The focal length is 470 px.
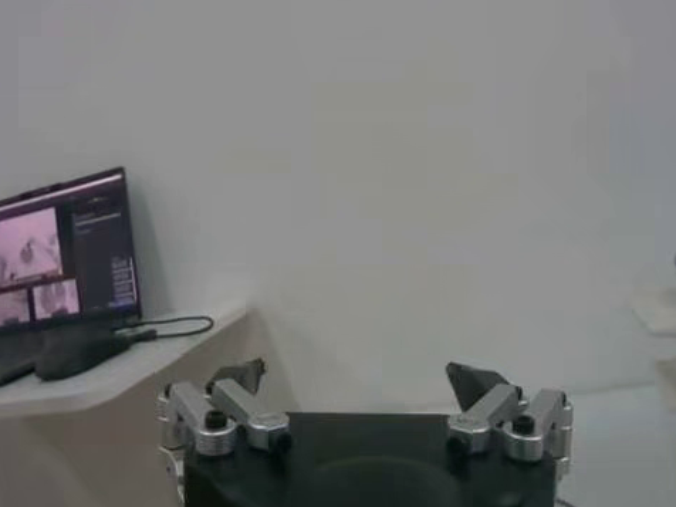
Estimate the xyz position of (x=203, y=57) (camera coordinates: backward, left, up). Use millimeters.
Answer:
(-747, 215, 314)

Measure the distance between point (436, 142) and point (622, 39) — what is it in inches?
10.38

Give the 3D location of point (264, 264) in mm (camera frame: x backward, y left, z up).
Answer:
(-753, 118, -18)

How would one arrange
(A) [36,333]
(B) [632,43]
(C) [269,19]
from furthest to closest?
1. (A) [36,333]
2. (C) [269,19]
3. (B) [632,43]

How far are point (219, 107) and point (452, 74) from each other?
0.363 meters

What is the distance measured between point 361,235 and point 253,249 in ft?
0.588

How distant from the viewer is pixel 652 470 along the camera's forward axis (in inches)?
17.95

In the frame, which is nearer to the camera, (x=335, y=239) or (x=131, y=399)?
(x=335, y=239)

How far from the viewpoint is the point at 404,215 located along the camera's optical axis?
2.256 feet

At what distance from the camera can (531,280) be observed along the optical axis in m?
0.650

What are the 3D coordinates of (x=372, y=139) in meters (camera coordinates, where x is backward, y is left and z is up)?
(-0.690, -0.051, 0.167)

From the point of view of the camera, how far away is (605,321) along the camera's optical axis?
2.064ft

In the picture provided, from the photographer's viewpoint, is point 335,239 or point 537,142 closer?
point 537,142

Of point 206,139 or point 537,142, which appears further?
point 206,139

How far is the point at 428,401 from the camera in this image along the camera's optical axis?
0.702 metres

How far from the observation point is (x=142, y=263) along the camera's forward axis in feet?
2.664

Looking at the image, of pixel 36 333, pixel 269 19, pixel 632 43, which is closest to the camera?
pixel 632 43

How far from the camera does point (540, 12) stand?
0.615 meters

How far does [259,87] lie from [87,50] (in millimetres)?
332

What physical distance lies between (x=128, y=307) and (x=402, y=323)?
0.450 m

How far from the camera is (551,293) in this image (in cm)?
64.4

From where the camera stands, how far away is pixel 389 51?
671mm

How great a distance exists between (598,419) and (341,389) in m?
0.358
